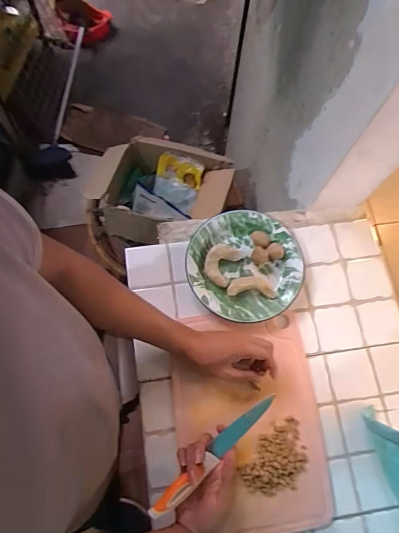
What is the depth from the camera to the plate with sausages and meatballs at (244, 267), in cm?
67.3
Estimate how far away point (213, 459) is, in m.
0.538
